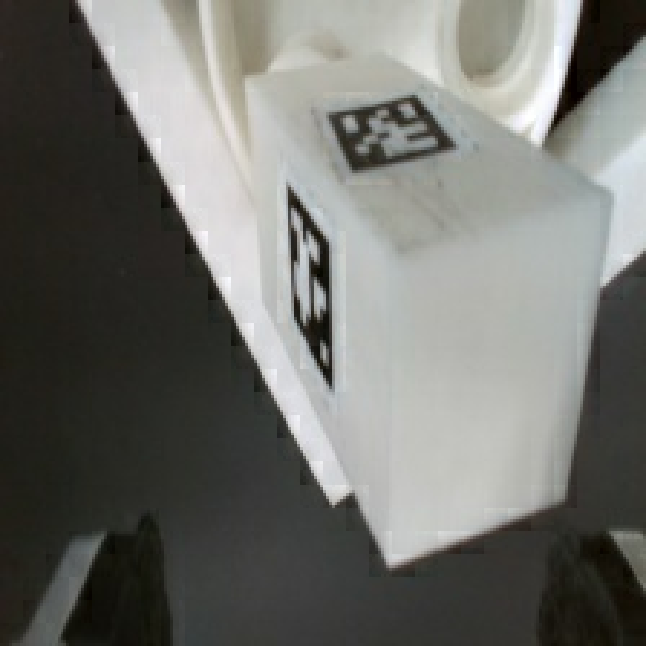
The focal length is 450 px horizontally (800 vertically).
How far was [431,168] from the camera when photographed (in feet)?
0.245

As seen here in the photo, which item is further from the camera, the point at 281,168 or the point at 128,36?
the point at 128,36

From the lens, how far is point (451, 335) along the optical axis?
2.59 inches

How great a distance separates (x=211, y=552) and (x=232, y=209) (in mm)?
123

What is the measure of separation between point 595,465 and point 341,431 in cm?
15.1

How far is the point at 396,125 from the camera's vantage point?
8.6 cm

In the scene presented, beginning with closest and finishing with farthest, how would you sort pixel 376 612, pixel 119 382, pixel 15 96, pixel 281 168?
pixel 281 168, pixel 15 96, pixel 119 382, pixel 376 612

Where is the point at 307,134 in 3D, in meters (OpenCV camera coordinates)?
(-0.004, -0.020, 0.088)

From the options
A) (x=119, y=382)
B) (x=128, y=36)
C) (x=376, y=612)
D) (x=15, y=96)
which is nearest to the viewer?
(x=128, y=36)

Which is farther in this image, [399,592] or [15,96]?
[399,592]

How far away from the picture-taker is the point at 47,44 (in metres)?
0.163

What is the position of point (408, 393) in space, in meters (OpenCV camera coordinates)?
(0.012, 0.006, 0.067)

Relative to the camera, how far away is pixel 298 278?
3.81 inches

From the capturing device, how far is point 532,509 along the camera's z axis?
0.266 ft

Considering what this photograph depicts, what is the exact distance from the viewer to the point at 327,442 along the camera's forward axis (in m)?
0.163

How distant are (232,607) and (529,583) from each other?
0.145 metres

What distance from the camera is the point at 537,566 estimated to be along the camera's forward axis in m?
0.208

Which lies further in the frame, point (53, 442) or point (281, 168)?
point (53, 442)

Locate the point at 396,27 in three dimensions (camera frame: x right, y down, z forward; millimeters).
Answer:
(21, -51, 142)

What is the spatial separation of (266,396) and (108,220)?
0.074m

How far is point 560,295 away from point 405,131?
3.1 cm

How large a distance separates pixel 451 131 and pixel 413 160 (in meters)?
0.011

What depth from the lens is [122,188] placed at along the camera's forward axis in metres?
0.175
